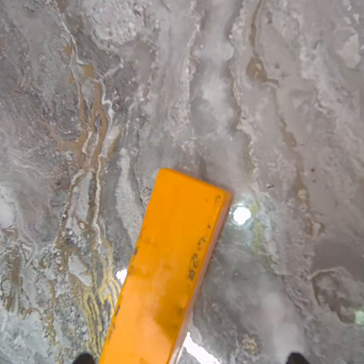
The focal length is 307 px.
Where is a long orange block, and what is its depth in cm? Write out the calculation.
Pixel: (164, 284)
Endpoints: (123, 283), (193, 307)
Size in pixels = √((193 - 123)² + (307 - 283)²) = 74 px
True size ≈ 3.0 cm
Distance from the camera = focal length · true size / size in pixels = 307 · 3.0 / 74 = 12.4 cm
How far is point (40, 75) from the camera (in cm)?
15.2
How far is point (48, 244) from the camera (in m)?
0.153
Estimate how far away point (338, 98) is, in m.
0.114
